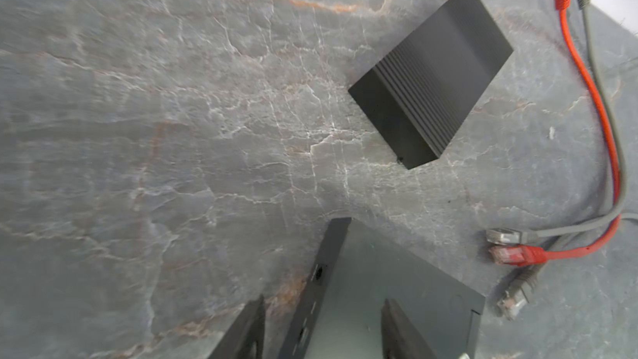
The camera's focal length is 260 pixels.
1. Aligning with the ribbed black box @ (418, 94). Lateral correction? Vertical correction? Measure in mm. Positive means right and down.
+63, -53
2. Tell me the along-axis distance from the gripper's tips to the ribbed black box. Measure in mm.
101
